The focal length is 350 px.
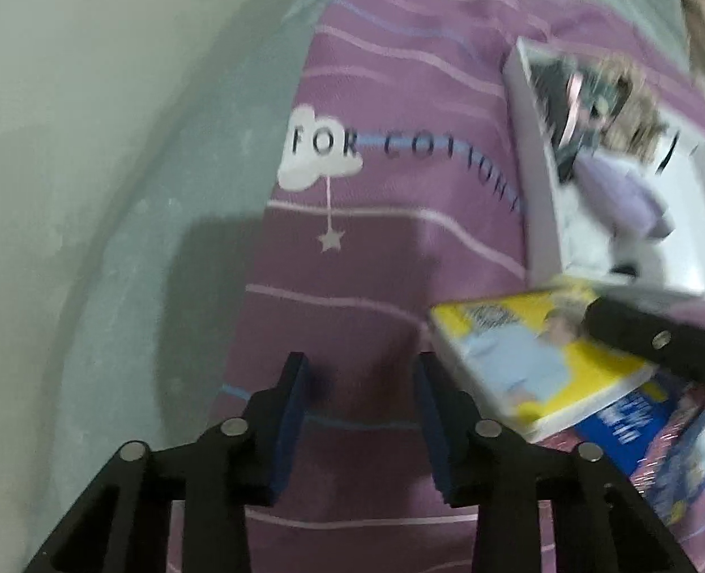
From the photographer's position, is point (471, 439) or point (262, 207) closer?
point (471, 439)

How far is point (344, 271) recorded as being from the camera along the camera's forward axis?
136 mm

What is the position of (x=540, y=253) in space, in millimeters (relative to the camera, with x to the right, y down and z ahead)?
(102, -17, 169)

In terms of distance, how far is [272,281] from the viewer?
0.136 metres

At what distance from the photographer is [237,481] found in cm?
6.5

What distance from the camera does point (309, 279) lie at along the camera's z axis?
0.443 feet

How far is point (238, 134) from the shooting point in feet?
0.626

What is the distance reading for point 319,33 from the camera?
0.175 meters

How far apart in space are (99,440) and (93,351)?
0.054m

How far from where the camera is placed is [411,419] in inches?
5.34

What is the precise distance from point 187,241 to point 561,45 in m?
0.349

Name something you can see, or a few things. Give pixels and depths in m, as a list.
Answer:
- bare sheet (363, 242): 0.139 m
- tray (539, 219): 0.171 m

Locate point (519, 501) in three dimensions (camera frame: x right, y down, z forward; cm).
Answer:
(3.2, 4.3, 5.3)

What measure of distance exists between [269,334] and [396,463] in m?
0.074

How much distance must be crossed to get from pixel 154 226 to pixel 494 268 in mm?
194

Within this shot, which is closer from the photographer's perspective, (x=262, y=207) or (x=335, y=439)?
(x=335, y=439)

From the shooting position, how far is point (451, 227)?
151mm
